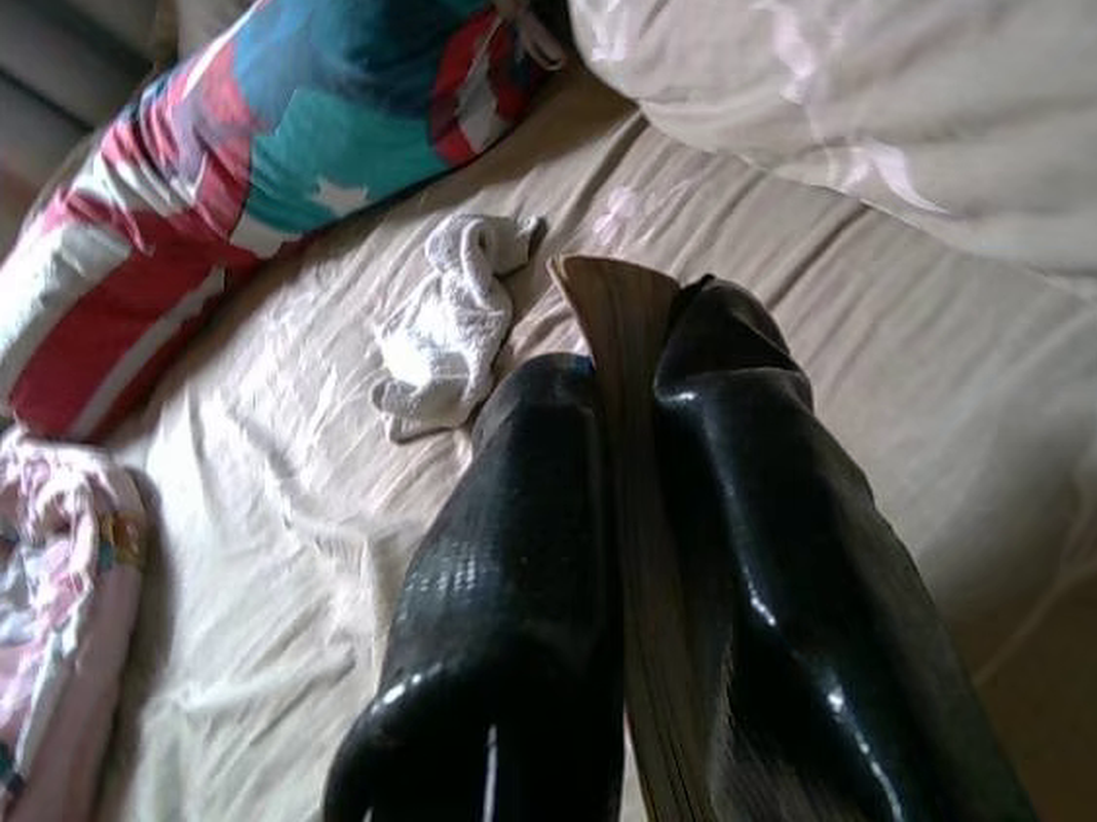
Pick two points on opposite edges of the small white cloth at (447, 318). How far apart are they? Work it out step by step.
Actual size ≈ 16.8 cm
Endpoints: (412, 436), (478, 216)
Apparent size = sqrt((478 - 412)^2 + (436 - 216)^2) = 230 px
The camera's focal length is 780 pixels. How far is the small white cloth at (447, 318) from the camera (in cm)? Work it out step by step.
Depth = focal length * actual size / apparent size = 780 * 16.8 / 230 = 57.0 cm
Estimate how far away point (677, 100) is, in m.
0.466
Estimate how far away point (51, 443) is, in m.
0.931
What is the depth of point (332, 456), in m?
0.613
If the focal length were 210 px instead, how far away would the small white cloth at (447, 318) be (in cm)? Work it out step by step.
Depth = focal length * actual size / apparent size = 210 * 16.8 / 230 = 15.3 cm
